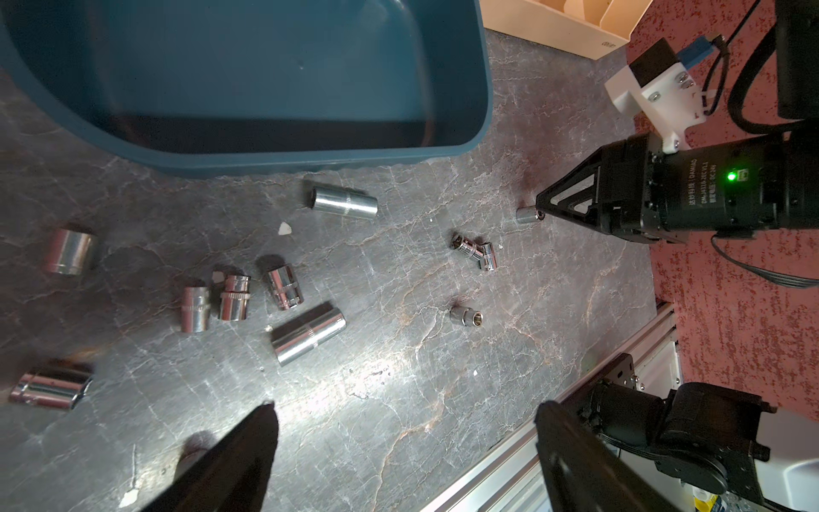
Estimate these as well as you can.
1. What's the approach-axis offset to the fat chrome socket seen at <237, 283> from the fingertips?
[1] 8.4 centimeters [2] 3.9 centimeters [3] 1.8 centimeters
[1] 8.4 centimeters
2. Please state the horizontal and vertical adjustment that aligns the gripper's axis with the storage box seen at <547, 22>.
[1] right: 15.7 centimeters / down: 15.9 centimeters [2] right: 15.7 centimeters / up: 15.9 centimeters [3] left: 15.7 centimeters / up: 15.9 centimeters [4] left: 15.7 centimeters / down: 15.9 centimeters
[2] right: 15.7 centimeters / up: 15.9 centimeters
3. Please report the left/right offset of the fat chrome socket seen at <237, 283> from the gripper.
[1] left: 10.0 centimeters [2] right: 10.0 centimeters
[1] left: 10.0 centimeters
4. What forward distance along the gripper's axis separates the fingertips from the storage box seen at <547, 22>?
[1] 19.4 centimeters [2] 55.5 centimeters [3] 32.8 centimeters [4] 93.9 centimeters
[3] 32.8 centimeters
